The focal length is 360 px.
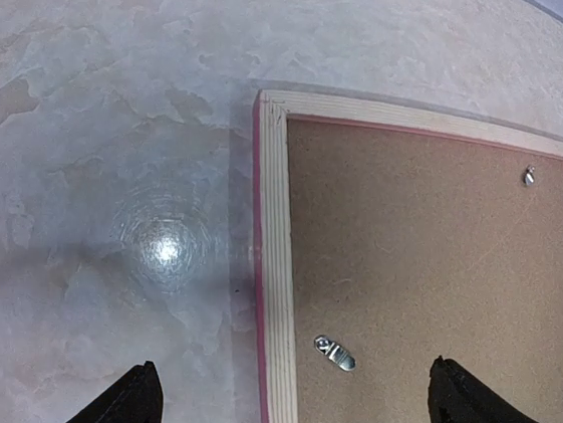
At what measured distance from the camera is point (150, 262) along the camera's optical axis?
165 mm

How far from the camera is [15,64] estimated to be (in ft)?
0.54

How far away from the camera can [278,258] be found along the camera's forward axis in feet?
0.53

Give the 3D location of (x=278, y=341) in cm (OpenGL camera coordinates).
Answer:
(-0.2, -5.9, -15.4)

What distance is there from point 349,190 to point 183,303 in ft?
0.34

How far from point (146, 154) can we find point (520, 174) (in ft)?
0.83

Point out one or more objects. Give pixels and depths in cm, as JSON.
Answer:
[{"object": "clips", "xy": [335, 353], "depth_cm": 16.7}, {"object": "table", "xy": [117, 118], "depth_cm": 17.4}]

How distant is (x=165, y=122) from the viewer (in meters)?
0.18

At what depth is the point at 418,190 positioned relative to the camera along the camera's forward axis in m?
0.20

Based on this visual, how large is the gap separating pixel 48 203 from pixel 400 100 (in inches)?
8.70

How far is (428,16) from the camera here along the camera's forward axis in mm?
248

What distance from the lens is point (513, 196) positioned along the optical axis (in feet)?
0.71

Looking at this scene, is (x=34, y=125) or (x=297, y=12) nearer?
(x=34, y=125)

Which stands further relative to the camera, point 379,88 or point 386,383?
point 379,88

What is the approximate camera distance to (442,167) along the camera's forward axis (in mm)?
204

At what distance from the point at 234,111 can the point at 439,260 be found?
0.14 m

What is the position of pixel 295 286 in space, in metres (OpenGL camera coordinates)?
(0.007, -0.037, -0.170)

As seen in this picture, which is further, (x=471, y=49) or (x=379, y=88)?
(x=471, y=49)
